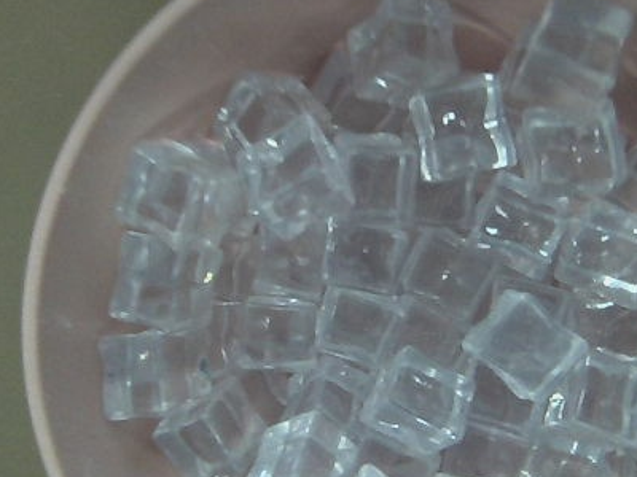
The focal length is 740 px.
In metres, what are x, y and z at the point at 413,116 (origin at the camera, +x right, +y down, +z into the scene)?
(0.025, -0.033, 0.198)

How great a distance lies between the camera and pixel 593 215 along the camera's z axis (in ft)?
0.66

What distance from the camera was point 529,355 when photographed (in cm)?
20.3

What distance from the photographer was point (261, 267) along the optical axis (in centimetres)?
20.5

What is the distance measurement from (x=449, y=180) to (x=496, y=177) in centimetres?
1.3

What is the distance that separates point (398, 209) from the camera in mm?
204

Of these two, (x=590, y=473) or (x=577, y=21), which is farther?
(x=590, y=473)

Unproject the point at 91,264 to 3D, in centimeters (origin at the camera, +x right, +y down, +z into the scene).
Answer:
(-5.6, 0.7, 18.5)

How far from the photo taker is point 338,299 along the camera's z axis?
0.686ft

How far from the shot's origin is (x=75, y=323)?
183 mm

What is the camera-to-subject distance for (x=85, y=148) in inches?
6.48

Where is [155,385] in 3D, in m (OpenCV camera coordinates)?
(-0.044, 0.040, 0.200)

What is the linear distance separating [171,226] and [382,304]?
0.207 feet

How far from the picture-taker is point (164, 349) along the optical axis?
20.1cm

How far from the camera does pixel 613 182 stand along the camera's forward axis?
0.647 feet

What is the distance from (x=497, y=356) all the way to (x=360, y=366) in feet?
0.13

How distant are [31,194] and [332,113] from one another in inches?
4.90

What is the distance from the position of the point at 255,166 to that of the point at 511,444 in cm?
10.7

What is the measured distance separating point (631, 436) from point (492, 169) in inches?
3.24

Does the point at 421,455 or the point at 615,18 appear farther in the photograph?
the point at 421,455

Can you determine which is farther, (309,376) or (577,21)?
(309,376)
